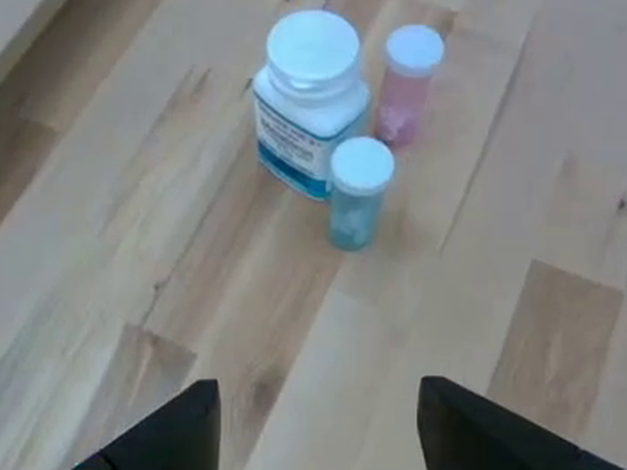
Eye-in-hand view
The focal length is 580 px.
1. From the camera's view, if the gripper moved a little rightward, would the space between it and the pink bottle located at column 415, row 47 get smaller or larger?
Smaller.
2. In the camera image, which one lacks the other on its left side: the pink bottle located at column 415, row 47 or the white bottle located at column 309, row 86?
The white bottle.
